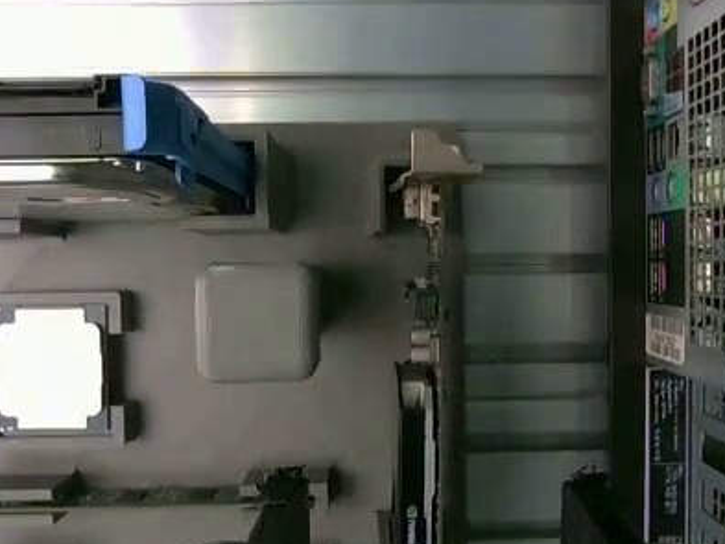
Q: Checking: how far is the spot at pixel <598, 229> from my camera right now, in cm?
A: Around 31.6 cm.
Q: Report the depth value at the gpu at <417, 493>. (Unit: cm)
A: Around 24.0 cm.
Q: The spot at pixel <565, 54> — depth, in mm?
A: Around 315 mm.
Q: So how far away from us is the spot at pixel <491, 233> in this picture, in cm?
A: Around 31.8 cm.
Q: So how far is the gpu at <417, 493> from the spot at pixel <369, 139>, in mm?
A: Around 152 mm.
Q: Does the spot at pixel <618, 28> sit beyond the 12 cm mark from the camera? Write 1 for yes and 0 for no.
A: 1
